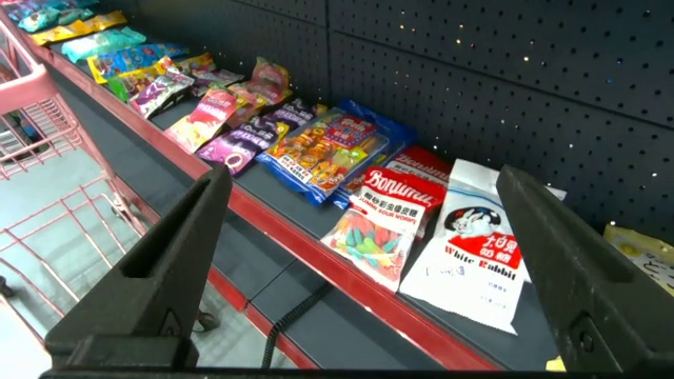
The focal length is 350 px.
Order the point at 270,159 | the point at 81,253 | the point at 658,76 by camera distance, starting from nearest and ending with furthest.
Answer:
1. the point at 658,76
2. the point at 270,159
3. the point at 81,253

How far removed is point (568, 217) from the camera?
94mm

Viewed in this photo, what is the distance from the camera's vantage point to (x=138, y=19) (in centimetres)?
113.3

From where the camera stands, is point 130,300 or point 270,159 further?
point 270,159

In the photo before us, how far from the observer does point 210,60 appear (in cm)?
95.1

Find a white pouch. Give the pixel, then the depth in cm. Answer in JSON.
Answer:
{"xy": [470, 253], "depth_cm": 44.7}

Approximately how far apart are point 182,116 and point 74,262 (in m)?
0.620

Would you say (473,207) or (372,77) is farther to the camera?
(372,77)

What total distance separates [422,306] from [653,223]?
0.349 metres

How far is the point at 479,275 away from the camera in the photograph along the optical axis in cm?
43.1

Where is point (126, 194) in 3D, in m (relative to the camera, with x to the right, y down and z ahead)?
(-0.639, 0.009, 1.045)

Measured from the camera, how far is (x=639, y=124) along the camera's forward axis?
1.414ft

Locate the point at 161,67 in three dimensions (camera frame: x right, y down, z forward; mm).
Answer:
(-453, -317, 886)

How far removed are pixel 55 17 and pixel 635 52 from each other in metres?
1.554

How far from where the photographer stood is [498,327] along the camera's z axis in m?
0.406

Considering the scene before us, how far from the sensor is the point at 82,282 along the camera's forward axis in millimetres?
978

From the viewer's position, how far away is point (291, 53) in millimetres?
756

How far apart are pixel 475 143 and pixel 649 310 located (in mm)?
561
